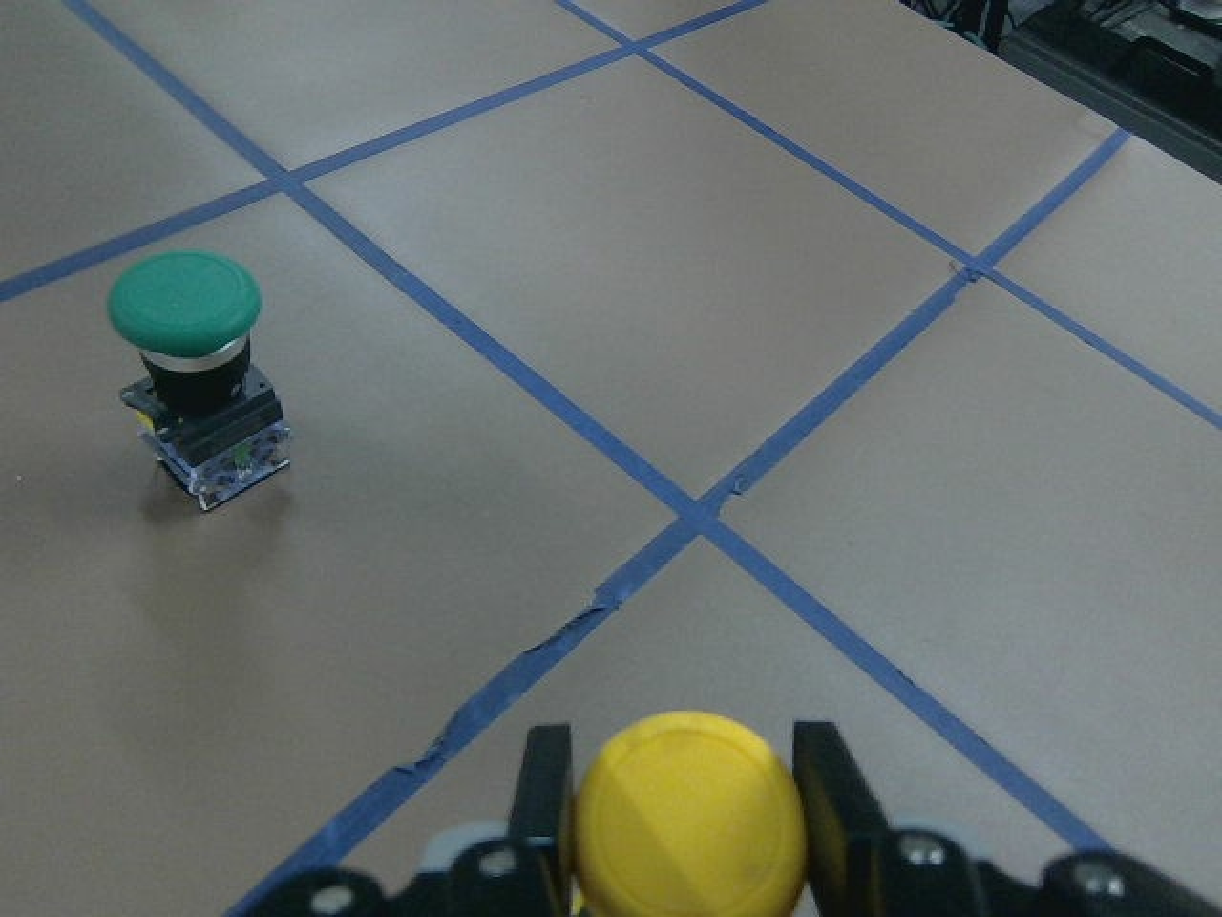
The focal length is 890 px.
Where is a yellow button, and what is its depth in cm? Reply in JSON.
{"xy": [690, 807], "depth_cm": 12.9}
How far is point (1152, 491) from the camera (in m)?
0.378
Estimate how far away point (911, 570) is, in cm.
32.9
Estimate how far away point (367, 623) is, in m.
0.276
